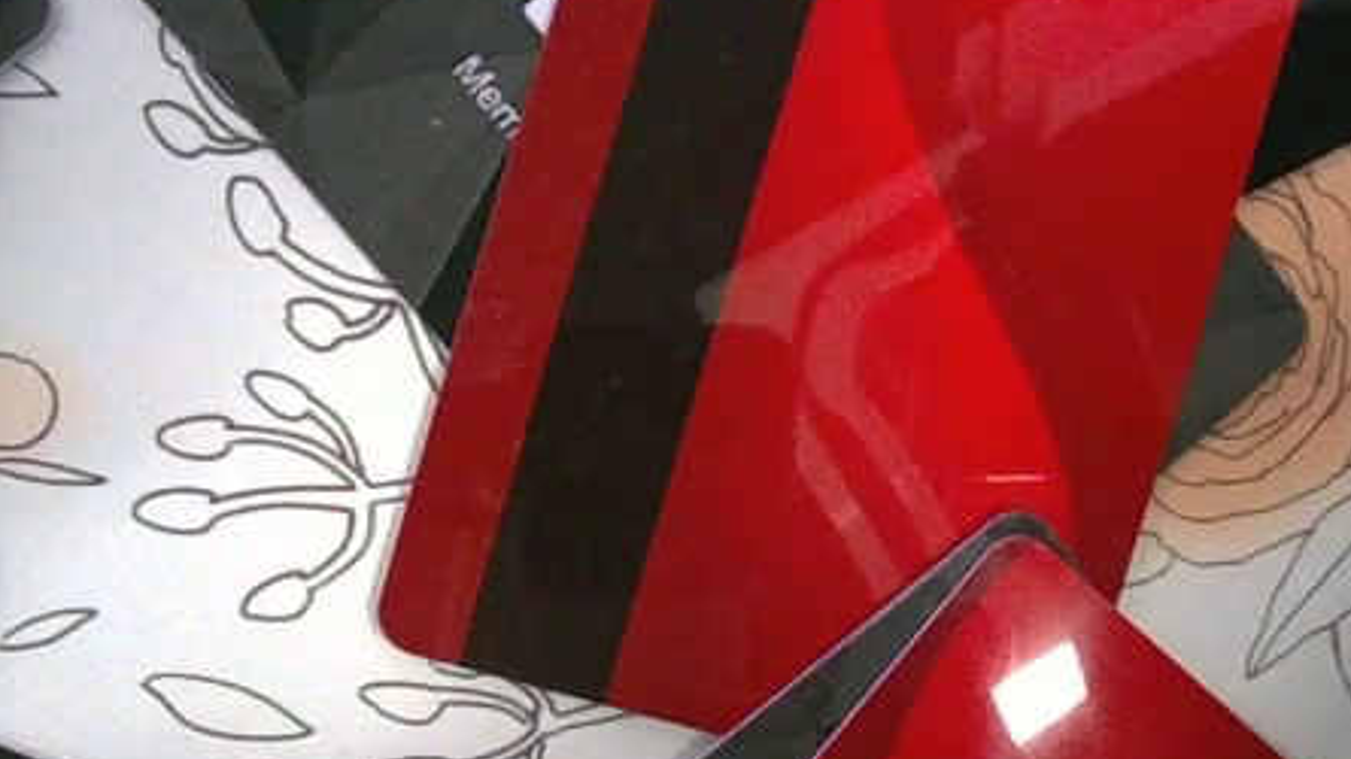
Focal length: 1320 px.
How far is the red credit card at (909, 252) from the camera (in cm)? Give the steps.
Physical span: about 5.4 cm
Edges: (520, 139), (1196, 336)
Span in pixels = sqrt((1196 - 520)^2 + (336 - 139)^2) = 704 px
Depth = focal length * physical span / span in pixels = 1320 * 5.4 / 704 = 10.1 cm
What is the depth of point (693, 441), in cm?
9.8
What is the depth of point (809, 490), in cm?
10.0
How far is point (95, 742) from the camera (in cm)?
9.2
